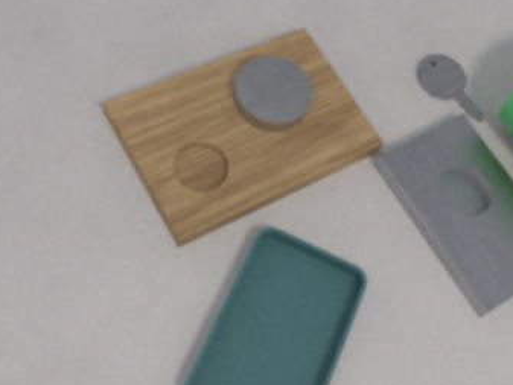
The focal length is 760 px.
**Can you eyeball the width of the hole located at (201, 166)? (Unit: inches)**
1.0 in

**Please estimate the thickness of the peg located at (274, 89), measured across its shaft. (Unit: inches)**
1.5 in

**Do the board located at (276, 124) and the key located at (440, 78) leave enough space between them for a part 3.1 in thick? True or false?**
false

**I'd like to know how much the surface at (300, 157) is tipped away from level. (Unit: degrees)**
0 degrees

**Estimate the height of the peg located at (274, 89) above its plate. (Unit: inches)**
0.3 in

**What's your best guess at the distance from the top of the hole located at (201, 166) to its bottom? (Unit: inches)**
0.2 in

